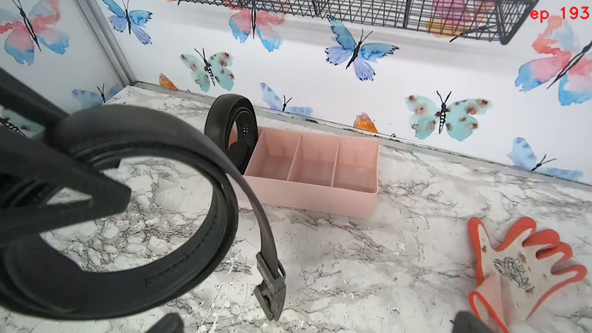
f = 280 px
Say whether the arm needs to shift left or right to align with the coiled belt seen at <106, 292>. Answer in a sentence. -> In this image, the coiled belt seen at <106, 292> sits on the gripper's left.
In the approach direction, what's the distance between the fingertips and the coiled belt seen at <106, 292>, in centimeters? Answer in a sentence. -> Moving straight along its axis, the tool tip reaches the level of the coiled belt seen at <106, 292> after 6.9 cm.
